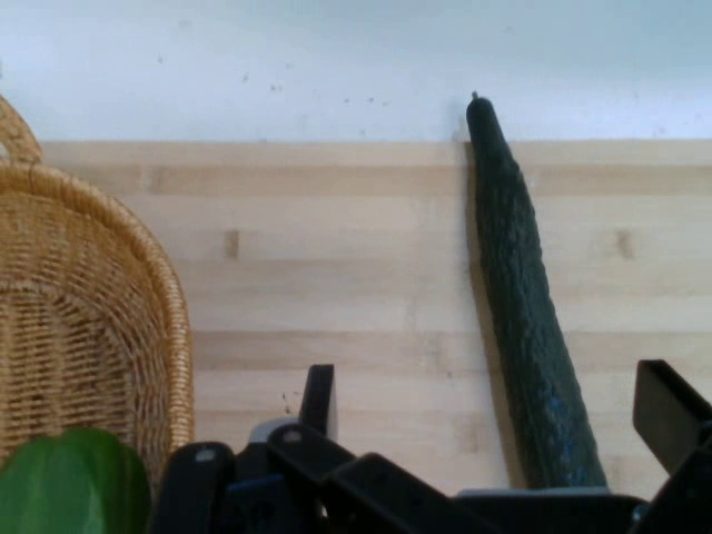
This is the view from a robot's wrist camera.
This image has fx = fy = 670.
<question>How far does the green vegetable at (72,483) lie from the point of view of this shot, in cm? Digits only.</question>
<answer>30.2</answer>
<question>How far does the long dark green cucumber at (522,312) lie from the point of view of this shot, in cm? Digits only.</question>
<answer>38.6</answer>
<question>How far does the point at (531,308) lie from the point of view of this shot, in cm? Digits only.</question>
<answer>38.7</answer>
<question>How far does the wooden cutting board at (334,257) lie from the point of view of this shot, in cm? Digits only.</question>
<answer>43.3</answer>
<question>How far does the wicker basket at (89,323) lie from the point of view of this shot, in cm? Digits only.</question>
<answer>40.1</answer>
